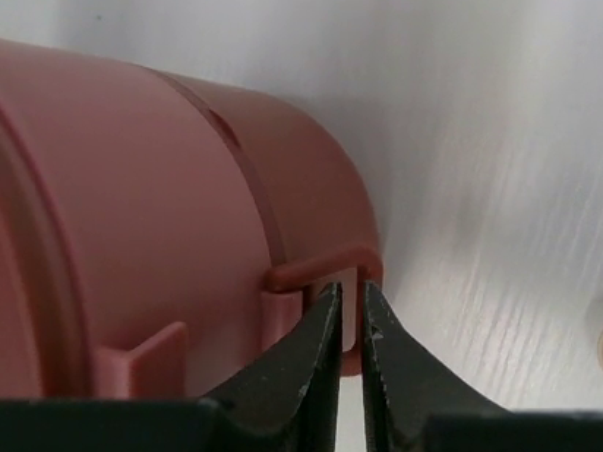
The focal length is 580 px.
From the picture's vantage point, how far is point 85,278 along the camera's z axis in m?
0.100

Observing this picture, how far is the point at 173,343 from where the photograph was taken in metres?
0.105

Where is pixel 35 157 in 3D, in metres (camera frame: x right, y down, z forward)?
(-0.045, -0.012, 0.103)

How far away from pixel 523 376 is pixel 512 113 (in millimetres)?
105

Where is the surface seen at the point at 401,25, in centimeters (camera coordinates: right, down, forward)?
(4.2, -8.3, 23.3)

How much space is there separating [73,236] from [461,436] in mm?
82

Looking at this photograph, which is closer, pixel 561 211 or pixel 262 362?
pixel 262 362

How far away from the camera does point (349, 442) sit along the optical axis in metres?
0.266

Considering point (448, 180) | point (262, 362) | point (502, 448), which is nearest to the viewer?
point (502, 448)

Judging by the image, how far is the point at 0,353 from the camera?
4.08 inches

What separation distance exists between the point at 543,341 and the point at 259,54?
177 mm

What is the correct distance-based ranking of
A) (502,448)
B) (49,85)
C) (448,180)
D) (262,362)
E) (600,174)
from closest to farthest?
1. (502,448)
2. (262,362)
3. (49,85)
4. (600,174)
5. (448,180)

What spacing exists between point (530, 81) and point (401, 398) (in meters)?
0.171

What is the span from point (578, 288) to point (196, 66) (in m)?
0.202

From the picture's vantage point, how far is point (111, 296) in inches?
4.06

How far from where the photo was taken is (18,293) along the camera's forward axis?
0.097m

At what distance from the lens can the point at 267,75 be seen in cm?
26.7

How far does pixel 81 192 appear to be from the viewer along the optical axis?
0.346 feet

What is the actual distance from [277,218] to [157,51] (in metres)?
0.180

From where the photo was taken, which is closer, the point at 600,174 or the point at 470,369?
the point at 600,174

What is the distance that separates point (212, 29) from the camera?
27.9 centimetres

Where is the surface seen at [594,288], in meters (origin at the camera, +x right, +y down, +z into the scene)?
(0.111, 0.024, 0.206)

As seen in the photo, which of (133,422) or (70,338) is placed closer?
(133,422)
